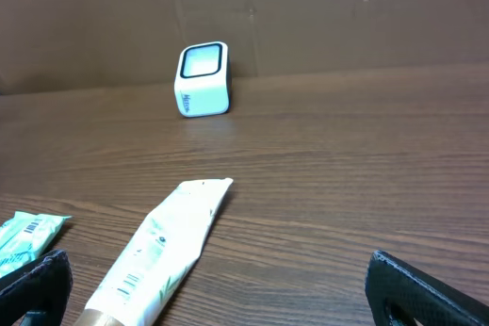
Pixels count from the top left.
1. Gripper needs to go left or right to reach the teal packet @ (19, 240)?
left
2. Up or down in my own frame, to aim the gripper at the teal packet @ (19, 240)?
down
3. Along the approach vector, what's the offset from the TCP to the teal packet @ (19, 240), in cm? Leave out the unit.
18.9
